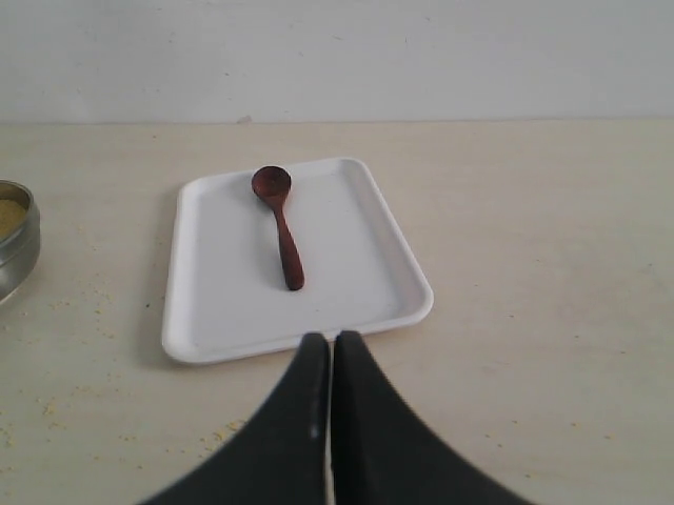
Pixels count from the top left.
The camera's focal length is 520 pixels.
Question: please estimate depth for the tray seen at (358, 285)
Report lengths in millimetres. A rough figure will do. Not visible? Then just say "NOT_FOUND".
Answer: Roughly 404mm from the viewpoint.

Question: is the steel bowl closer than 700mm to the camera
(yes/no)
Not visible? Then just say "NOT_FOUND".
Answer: yes

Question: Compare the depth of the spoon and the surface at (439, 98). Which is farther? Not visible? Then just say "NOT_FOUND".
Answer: The surface at (439, 98).

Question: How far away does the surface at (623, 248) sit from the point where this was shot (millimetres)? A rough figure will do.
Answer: Close to 423mm.

